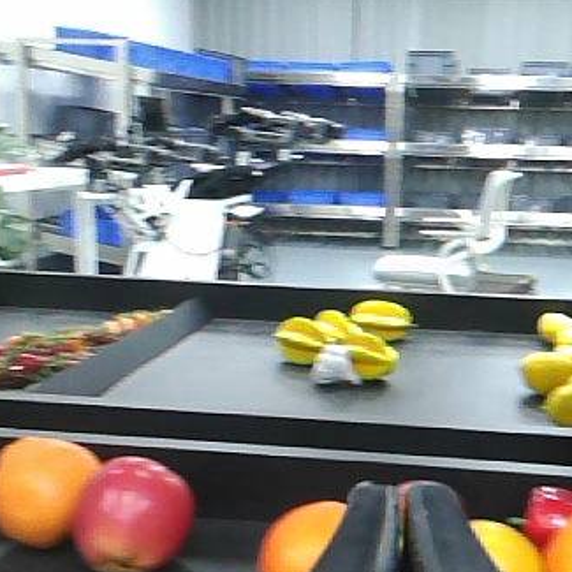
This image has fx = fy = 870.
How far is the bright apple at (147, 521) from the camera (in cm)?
68.5
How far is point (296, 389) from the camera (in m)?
1.213
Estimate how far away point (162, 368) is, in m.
1.299
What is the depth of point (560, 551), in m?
0.649
